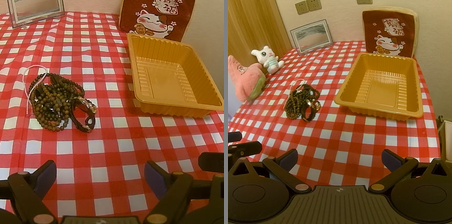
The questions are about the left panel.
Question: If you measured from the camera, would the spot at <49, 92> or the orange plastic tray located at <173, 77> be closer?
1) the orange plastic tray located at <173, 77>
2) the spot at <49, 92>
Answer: 2)

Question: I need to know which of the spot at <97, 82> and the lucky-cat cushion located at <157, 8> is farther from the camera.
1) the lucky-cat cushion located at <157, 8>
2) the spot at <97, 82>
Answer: 1)

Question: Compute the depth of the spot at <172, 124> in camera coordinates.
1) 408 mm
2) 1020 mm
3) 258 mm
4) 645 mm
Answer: 1)

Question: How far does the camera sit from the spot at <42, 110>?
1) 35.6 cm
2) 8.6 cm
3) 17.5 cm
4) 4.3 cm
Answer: 1)

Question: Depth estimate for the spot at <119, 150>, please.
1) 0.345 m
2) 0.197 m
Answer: 1)

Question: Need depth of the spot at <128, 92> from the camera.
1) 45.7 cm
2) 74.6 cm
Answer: 1)

